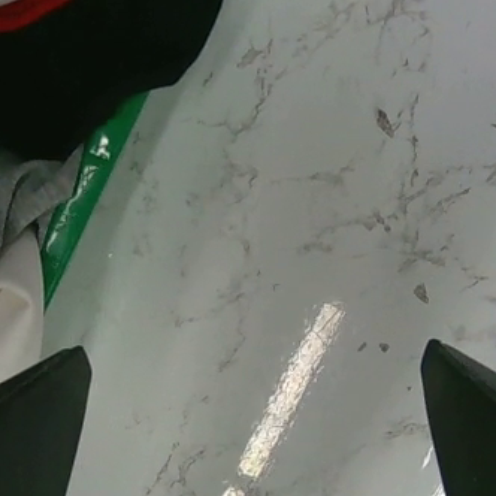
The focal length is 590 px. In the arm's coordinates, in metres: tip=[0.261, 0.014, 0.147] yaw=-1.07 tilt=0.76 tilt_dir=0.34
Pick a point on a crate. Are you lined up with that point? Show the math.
Crate: pixel (79, 212)
Spot straight below the gripper: (214, 290)
Error right in the picture ≈ -0.052 m
Error up in the picture ≈ 0.038 m
Picture right, in the arm's axes = (cos(yaw), sin(yaw)) = (cos(-1.07), sin(-1.07)) = (0.480, -0.877)
Picture up, in the arm's axes = (-sin(yaw), cos(yaw)) = (0.877, 0.480)
Move = error right × picture right + error up × picture up = -0.052 × (0.480, -0.877) + 0.038 × (0.877, 0.480) = (0.008, 0.064) m
New position = tip + move = (0.261, 0.014) + (0.008, 0.064) = (0.269, 0.078) m
Distance to move = √(0.008² + 0.064²) = 0.064 m
Lined up (within 0.02 m)? 0.064 ≥ 0.02, so no
